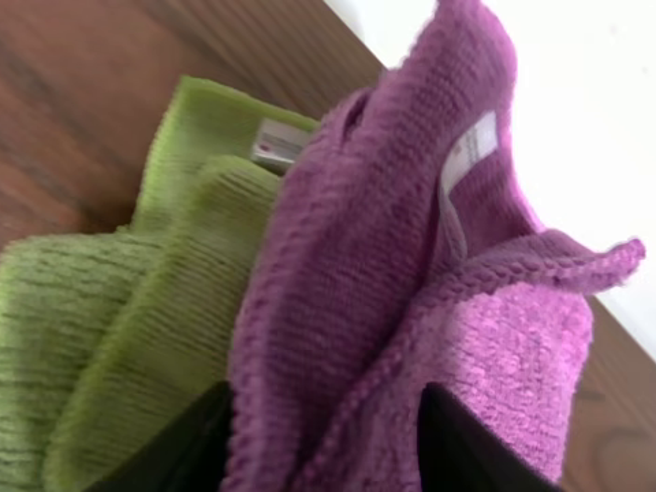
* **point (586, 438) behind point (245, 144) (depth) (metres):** 0.148
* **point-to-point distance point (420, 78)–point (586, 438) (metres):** 0.332
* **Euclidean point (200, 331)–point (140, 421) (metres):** 0.025
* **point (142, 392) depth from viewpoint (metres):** 0.106
